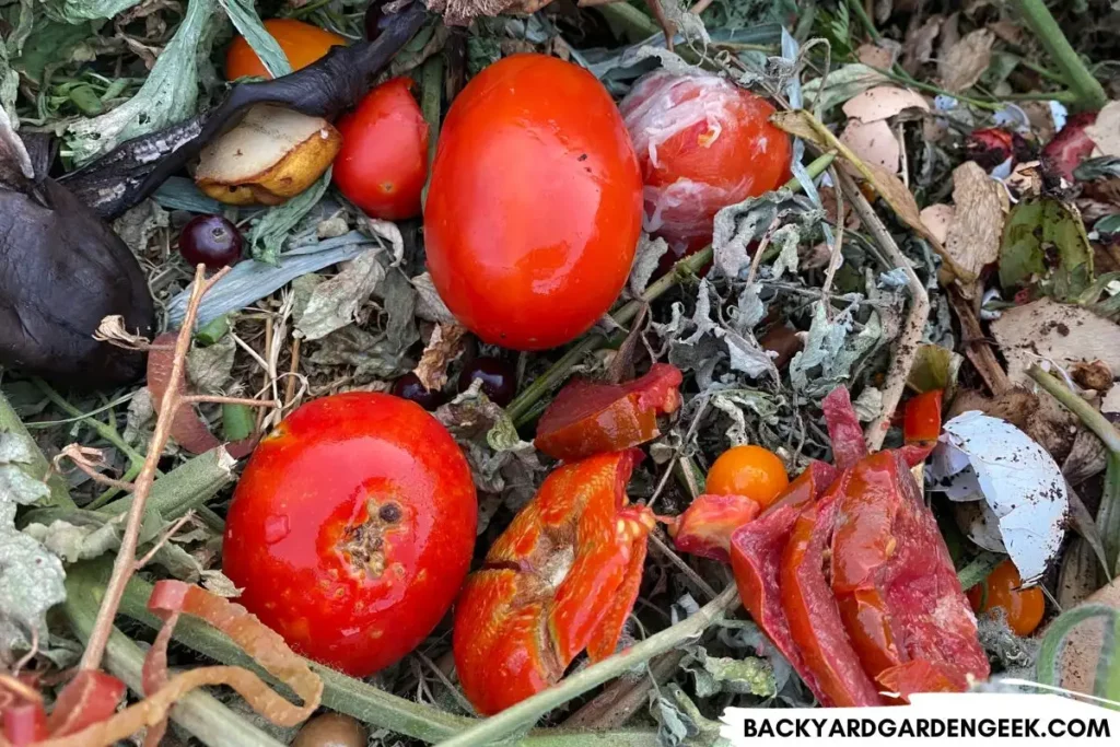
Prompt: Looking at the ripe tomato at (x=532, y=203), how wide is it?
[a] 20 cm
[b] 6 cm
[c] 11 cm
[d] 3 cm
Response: [b]

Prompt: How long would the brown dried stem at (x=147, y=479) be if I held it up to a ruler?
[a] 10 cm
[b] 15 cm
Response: [a]

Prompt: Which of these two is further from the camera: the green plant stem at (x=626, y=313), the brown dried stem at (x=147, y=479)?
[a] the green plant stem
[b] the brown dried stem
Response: [a]

